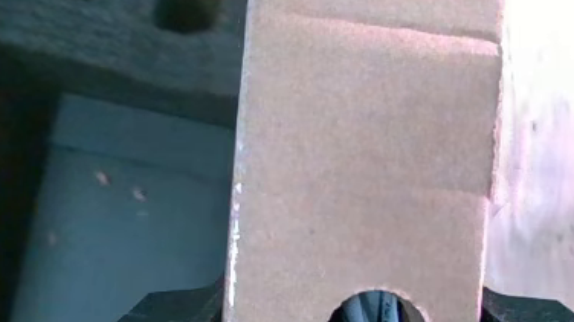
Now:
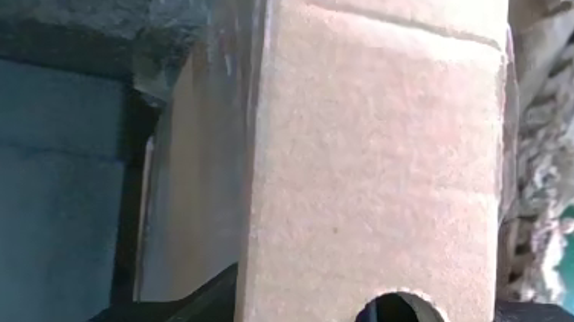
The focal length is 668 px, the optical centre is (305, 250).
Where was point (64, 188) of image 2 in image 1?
[221, 205]
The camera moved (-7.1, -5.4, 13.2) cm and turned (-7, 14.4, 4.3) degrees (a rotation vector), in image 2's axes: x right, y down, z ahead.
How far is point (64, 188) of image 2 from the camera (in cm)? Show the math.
In image 1: (221, 205)
Lens distortion: small
With the camera's turn undone = (221, 205) rotated by (7, -14.4, -4.3) degrees = (31, 129)
Shift in y = 129 - 188 = -59 px
Pixels from centre = 129 - 250 = -121 px
Depth = (focal length × move down - pixels from centre × move ahead) / shift = (668 × (-5.4) - (-121) × 13.2) / (-59) = (-3607.2 - (-1597.2)) / (-59) = -2010 / (-59) = 34.1 cm
